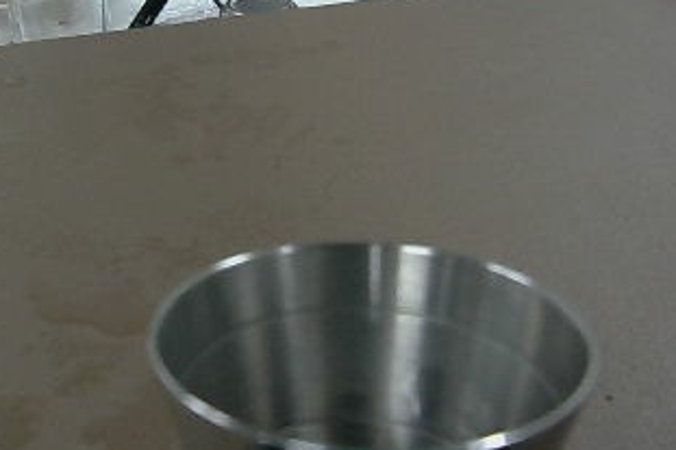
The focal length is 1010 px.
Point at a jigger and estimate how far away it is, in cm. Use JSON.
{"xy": [381, 396], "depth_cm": 21.5}
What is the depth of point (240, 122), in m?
0.437
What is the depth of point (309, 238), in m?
0.355
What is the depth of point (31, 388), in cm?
29.5
